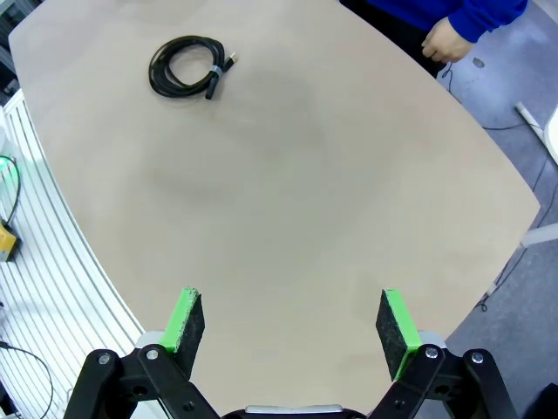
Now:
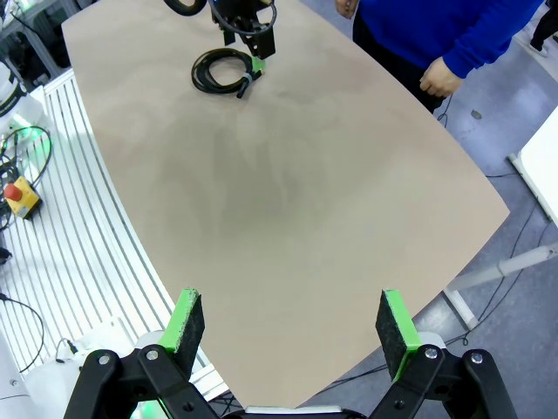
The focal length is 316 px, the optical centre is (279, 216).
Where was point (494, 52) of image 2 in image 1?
[511, 13]
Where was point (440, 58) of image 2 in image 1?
[446, 20]
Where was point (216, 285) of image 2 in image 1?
[212, 340]
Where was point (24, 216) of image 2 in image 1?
[7, 260]
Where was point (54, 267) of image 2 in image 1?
[46, 310]
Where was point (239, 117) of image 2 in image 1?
[211, 125]
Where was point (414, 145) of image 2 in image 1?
[431, 135]
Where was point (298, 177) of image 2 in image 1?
[293, 197]
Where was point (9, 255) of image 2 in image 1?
[3, 304]
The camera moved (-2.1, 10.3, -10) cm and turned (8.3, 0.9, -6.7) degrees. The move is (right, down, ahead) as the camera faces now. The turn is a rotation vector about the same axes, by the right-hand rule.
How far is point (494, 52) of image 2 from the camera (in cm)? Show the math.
Match in image 1: (511, 13)
Lens distortion: too large to triangulate
Estimated depth ~ 52.2 cm
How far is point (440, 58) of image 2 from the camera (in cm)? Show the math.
Match in image 1: (446, 20)
Lens distortion: too large to triangulate
Estimated depth ~ 63.3 cm
